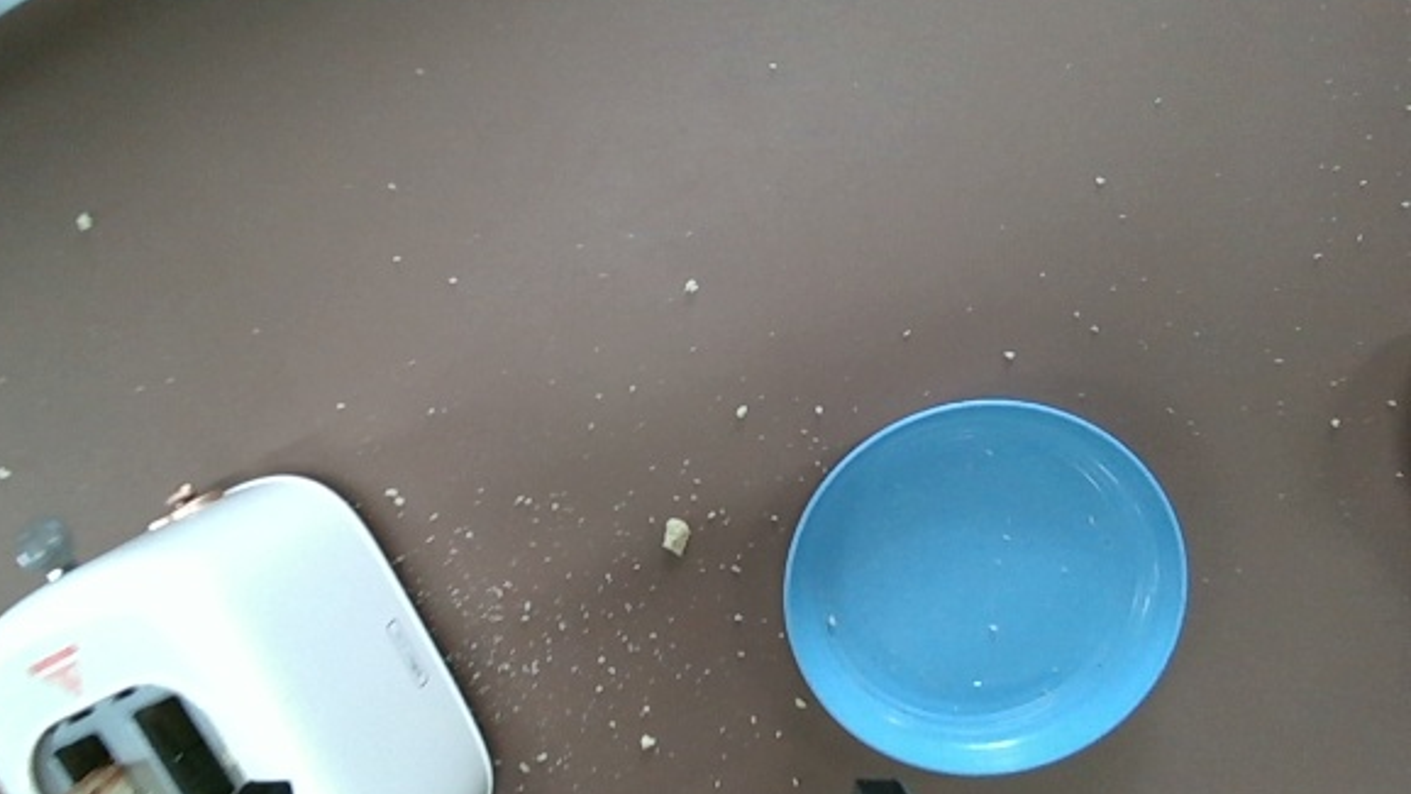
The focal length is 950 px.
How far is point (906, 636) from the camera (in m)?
0.500
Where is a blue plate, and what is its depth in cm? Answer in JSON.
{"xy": [985, 592], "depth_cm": 49.1}
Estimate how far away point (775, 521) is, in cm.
50.2
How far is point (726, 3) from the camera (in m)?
0.457
